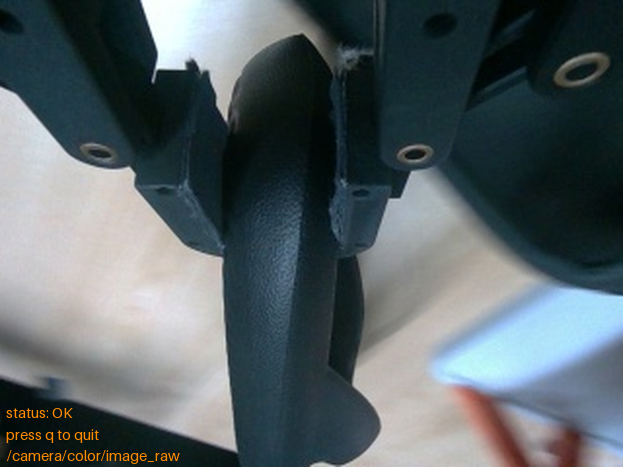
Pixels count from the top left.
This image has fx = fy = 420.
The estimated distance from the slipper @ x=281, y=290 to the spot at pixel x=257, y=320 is 1 centimetre.
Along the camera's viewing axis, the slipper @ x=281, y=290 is 10 centimetres out.
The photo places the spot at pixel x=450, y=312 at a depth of 27 centimetres.
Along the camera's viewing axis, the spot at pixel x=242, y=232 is 9 centimetres out.
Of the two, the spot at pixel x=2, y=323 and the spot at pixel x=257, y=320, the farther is the spot at pixel x=2, y=323.
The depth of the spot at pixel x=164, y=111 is 8 centimetres.
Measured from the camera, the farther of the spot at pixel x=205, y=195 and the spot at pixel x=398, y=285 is the spot at pixel x=398, y=285.
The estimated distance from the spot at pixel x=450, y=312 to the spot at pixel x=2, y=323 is 33 centimetres.
